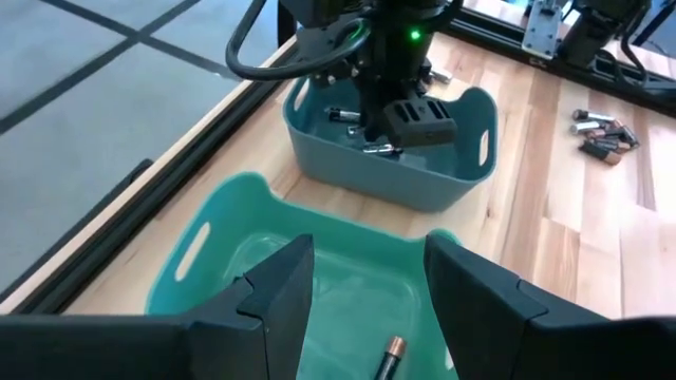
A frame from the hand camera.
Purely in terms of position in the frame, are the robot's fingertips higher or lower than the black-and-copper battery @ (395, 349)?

The robot's fingertips are higher in the frame.

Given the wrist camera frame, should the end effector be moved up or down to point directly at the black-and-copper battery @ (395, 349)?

Nudge it down.

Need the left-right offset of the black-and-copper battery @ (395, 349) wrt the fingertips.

Something like 34 mm to the right.

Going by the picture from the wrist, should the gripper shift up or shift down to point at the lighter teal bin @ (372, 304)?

Down from the camera's view.

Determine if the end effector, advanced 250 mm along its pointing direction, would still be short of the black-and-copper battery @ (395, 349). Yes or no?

No

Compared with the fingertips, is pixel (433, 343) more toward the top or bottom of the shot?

Pixel (433, 343) is nearer the bottom of the shot than the fingertips.

